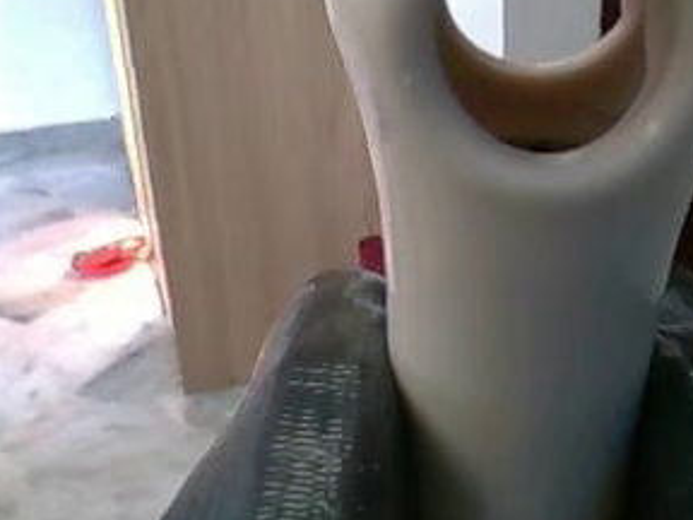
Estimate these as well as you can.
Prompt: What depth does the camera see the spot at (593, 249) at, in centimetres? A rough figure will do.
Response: 6

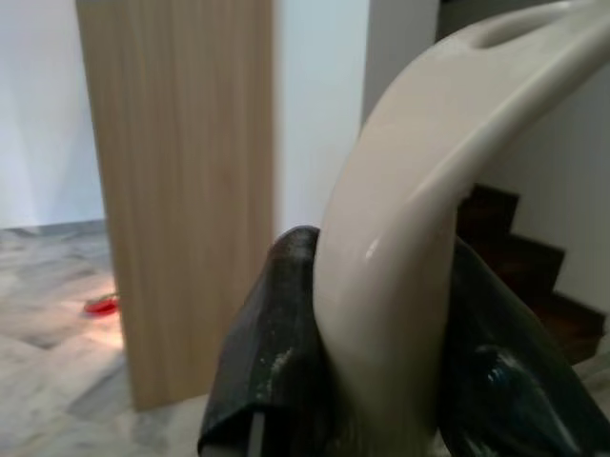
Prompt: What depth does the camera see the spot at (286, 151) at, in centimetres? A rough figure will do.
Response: 99

